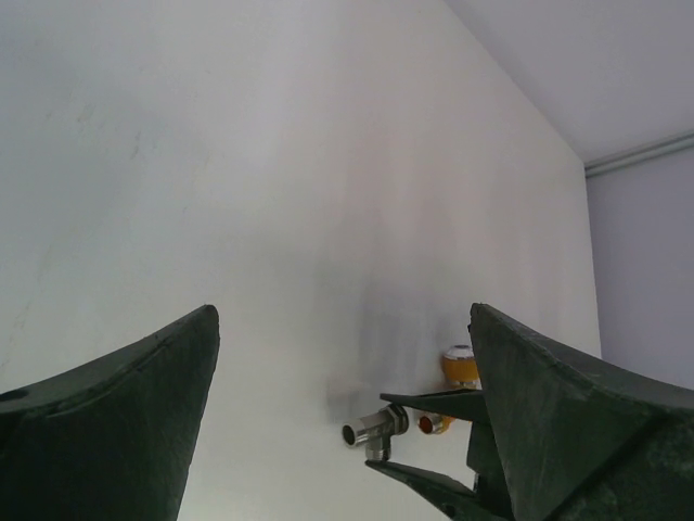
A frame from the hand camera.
Question: How far is the surface at 641,393 from the surface at 369,87?
Answer: 17.2 inches

Question: How far away from the viewer does the surface at 328,85 sit?
Answer: 16.1 inches

Question: Could you estimate how far the surface at 578,481 is from the camera?
Answer: 3.2 inches

Question: camera to the surface at 369,87 distance pls
Answer: 17.8 inches

Question: Compute the depth of the surface at 641,393 in camera coordinates.
Answer: 2.8 inches

